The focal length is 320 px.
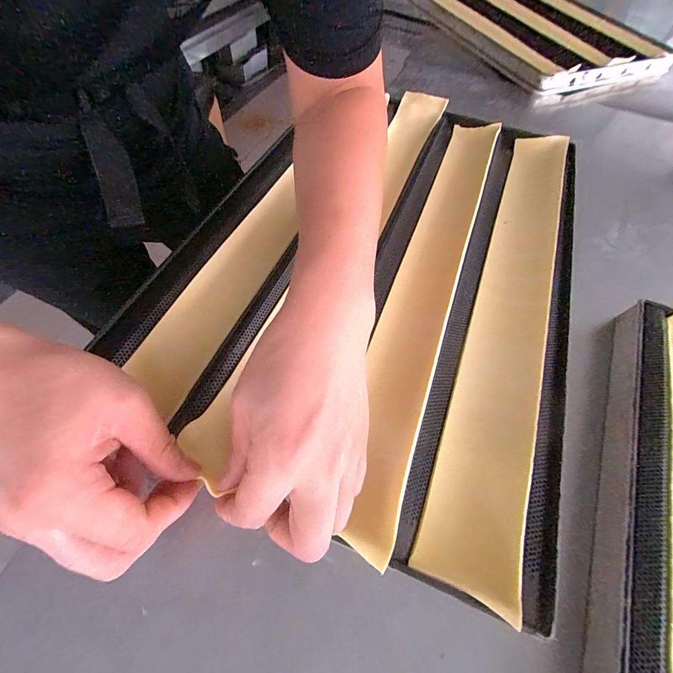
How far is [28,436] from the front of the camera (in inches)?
6.11

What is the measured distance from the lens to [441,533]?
0.766 ft

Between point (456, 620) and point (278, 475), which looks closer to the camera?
point (278, 475)

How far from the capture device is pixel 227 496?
20.3cm

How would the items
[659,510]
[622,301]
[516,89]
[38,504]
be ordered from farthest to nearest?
[516,89] → [622,301] → [659,510] → [38,504]

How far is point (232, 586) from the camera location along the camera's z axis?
225 mm

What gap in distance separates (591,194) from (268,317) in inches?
25.24

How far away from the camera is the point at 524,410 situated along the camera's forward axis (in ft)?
0.885

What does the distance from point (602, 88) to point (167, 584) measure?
1.075m

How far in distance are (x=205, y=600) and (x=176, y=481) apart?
0.092 meters

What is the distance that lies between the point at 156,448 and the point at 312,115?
29.2 cm

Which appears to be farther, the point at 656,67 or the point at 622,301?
the point at 656,67

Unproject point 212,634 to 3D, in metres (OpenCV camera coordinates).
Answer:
(-0.082, 0.197, 0.210)

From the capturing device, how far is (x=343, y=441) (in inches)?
7.38

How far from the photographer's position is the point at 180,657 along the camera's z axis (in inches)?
8.04

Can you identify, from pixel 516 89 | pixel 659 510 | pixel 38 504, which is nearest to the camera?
pixel 38 504

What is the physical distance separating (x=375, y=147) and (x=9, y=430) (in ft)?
1.008

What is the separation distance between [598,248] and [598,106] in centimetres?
53.5

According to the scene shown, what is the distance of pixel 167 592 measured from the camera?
0.724ft

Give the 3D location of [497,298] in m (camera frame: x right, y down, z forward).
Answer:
(0.175, -0.041, 0.346)

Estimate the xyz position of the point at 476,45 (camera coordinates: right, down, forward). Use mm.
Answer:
(315, -656, 720)

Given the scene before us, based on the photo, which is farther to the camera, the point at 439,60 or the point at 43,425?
the point at 439,60

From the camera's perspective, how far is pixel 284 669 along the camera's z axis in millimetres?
207
